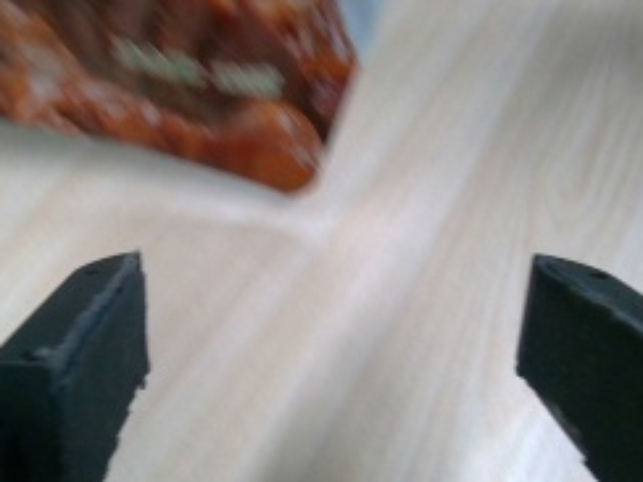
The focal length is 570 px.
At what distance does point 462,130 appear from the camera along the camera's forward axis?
0.741ft

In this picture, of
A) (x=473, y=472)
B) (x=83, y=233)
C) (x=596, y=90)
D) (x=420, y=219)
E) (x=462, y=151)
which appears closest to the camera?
(x=473, y=472)

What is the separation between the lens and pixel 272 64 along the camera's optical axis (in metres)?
0.158

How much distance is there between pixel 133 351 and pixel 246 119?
9.6cm

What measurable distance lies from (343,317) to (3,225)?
0.111 metres

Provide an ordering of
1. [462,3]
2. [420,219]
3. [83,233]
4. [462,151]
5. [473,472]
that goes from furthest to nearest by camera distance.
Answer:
[462,3] → [462,151] → [420,219] → [83,233] → [473,472]

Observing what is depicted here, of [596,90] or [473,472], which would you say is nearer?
[473,472]

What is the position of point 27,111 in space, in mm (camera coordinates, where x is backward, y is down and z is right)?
(-165, -38, -88)

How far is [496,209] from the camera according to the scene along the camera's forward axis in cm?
20.5

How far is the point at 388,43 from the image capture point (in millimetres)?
251

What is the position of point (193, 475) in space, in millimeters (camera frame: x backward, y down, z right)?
(-142, 60, -33)

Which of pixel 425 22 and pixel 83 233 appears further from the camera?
pixel 425 22

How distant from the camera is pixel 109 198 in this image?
187mm

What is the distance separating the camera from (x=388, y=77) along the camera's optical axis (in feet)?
0.783

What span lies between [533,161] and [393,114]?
5.5 centimetres

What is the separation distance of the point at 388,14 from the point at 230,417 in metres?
0.194

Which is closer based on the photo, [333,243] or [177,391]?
[177,391]

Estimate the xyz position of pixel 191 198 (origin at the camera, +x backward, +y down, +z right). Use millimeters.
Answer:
(-191, -14, -44)

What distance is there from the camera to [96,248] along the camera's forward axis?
0.175m

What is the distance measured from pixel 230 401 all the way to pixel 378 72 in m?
0.150

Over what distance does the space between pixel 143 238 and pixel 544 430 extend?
5.18 inches

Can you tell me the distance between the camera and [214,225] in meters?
0.186

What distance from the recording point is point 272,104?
0.166 metres
